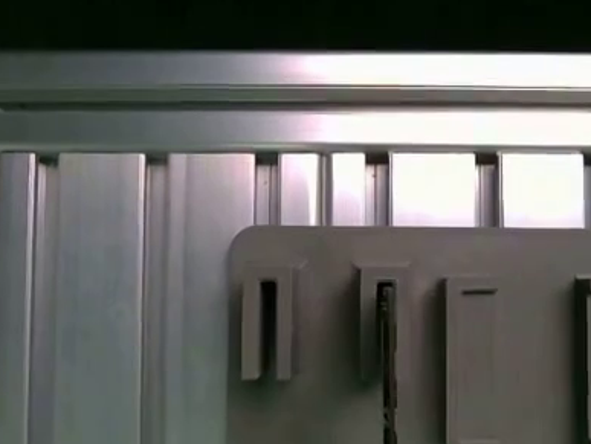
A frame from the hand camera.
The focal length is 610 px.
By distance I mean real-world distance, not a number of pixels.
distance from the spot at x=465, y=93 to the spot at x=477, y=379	101 mm
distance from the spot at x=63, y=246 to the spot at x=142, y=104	58 mm
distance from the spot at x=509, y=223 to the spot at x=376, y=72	72 mm
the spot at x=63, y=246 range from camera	221 mm
